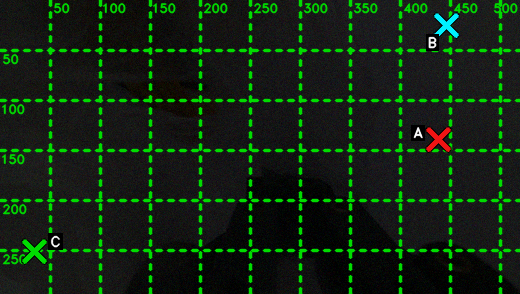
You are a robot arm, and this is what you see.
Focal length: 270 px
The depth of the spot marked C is 16.0 cm.
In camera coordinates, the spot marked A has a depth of 15.0 cm.
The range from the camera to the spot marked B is 20.5 cm.
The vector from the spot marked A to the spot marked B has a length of 11.4 cm.
